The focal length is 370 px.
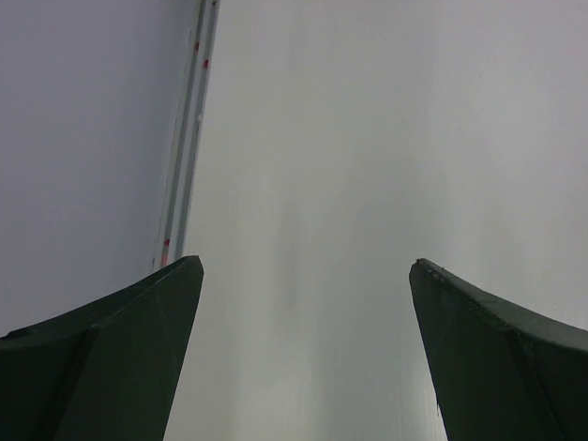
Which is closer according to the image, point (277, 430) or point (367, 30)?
point (277, 430)

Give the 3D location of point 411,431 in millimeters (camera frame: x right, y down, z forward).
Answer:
(97, 175, 299)

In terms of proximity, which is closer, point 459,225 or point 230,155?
point 459,225

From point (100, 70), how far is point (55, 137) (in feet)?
0.32

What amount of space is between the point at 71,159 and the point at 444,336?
1.225ft

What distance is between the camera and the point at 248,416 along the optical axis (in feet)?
1.11

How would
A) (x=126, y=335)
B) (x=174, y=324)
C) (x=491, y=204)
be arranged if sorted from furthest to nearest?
(x=491, y=204)
(x=174, y=324)
(x=126, y=335)

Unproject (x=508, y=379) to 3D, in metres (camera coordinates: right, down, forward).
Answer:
(0.045, 0.034, 0.076)

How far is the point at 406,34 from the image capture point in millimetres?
403

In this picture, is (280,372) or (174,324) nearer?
(174,324)

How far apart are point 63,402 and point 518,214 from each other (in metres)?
0.35

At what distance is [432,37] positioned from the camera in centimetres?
39.3

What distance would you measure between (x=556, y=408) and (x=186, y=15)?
618 millimetres

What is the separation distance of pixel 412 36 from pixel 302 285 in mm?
298

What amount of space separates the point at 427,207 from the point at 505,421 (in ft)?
0.94

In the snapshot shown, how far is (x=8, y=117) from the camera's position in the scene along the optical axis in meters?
0.30

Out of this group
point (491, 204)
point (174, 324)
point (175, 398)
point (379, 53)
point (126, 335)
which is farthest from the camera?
point (379, 53)

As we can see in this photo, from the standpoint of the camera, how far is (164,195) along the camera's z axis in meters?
0.48

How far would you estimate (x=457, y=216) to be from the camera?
0.34m

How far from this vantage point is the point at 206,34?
51.5cm

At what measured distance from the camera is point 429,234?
0.34 metres

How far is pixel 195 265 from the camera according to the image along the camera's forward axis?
14.4 centimetres

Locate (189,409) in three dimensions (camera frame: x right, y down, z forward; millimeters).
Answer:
(-102, 185, 357)
